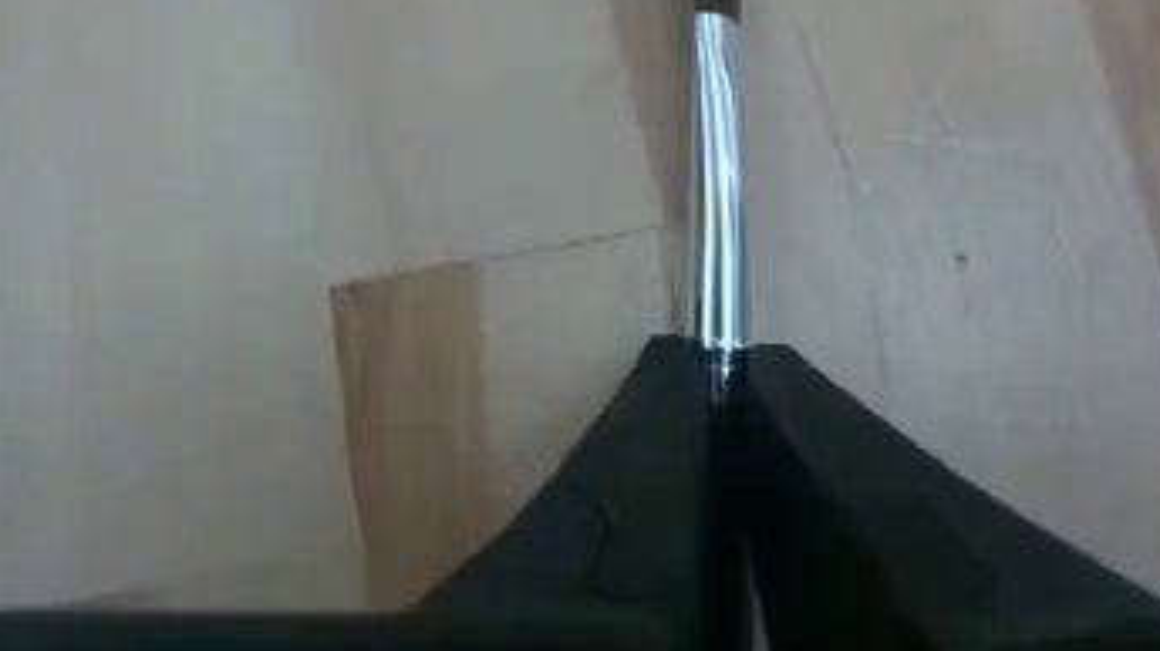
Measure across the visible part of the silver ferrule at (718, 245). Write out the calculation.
True size: about 3.7 cm
Endpoints: (718, 15), (718, 396)
Apparent size = 396 - 15 = 381 px
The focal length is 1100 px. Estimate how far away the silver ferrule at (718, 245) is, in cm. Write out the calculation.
Distance from the camera = focal length * true size / apparent size = 1100 * 3.7 / 381 = 10.7 cm
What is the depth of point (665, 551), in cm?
6.6
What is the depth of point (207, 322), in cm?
10.1
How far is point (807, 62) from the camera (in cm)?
11.1
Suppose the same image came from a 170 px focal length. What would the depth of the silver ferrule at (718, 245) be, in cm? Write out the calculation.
Distance from the camera = focal length * true size / apparent size = 170 * 3.7 / 381 = 1.7 cm
